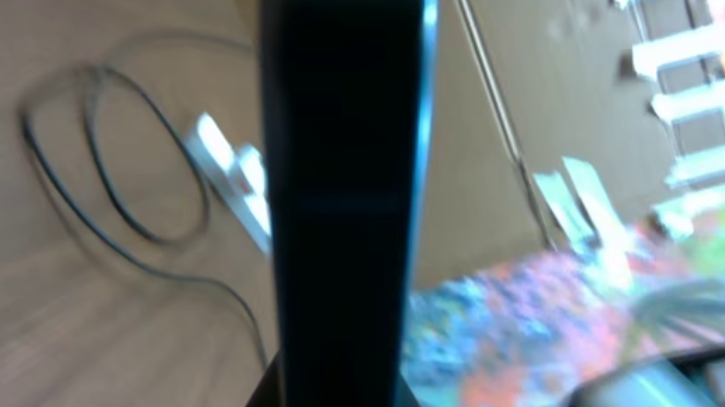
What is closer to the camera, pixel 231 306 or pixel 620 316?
pixel 231 306

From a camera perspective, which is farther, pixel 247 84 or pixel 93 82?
pixel 247 84

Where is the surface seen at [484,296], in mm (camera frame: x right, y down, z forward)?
(286, 221, 1101)

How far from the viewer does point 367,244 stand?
0.171 ft

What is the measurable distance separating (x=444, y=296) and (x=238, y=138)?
0.652 m

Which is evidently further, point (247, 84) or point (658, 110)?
point (658, 110)

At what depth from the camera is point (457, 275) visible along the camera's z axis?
109.4cm

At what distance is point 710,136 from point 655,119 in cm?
12.0

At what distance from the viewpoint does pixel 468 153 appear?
102.0cm

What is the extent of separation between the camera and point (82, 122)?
0.368 m

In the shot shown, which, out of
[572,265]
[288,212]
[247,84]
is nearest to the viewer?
[288,212]

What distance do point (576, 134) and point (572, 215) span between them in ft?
0.599

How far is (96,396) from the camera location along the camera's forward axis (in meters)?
0.293

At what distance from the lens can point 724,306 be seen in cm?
107.5

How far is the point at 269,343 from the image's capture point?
0.552 metres

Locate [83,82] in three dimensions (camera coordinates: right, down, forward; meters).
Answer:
(-0.247, -0.107, 0.387)

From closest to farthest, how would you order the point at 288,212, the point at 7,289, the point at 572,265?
the point at 288,212, the point at 7,289, the point at 572,265

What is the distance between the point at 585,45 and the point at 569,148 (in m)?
0.213

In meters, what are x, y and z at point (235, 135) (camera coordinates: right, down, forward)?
(-0.194, -0.104, 0.685)

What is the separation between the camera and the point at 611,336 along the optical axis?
3.630ft

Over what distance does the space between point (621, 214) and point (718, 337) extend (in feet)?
1.289

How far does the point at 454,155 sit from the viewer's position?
40.30 inches

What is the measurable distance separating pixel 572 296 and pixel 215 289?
35.23 inches
